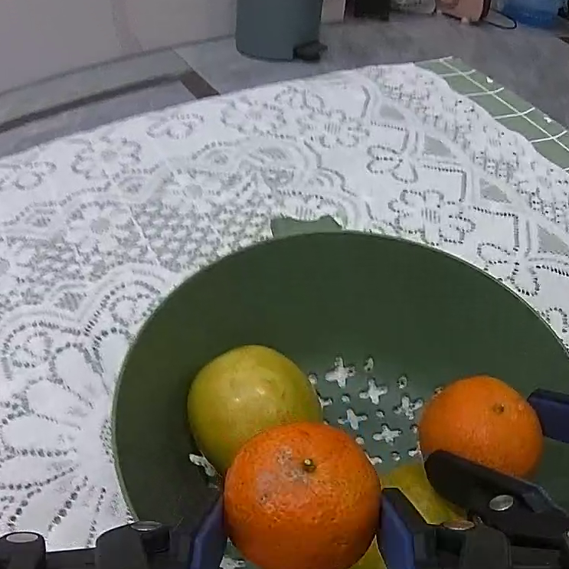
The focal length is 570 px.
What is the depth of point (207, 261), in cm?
36.8
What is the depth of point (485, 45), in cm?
172.0
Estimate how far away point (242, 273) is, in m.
0.26
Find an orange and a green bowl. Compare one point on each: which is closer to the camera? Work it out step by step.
Orange: at (302, 492), depth ≈ 12.7 cm
Green bowl: at (383, 320), depth ≈ 29.3 cm
Depths: 12.7 < 29.3
Answer: orange
